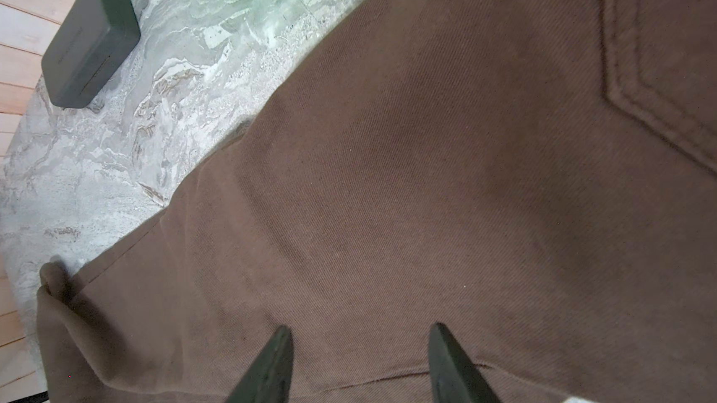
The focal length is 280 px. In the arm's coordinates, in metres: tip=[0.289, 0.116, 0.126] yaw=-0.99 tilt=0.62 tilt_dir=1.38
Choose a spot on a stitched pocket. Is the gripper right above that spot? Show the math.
Stitched pocket: pixel (693, 63)
Going straight down, the gripper lands at: (416, 266)
Offset right in the image ~ 0.095 m
Offset up in the image ~ 0.084 m
Image right, in the arm's axes = (cos(yaw), sin(yaw)) = (cos(-0.99), sin(-0.99)) = (0.549, -0.836)
Image up, in the arm's axes = (-sin(yaw), cos(yaw)) = (0.836, 0.549)
Move = offset right * image right + offset up * image up = 0.095 * (0.549, -0.836) + 0.084 * (0.836, 0.549) = (0.122, -0.033) m
Target = tip + move = (0.289, 0.116) + (0.122, -0.033) = (0.411, 0.083) m
Distance to move = sqrt(0.122**2 + (-0.033)**2) = 0.126 m
Lined up (within 0.02 m)? 0.126 >= 0.02, so no
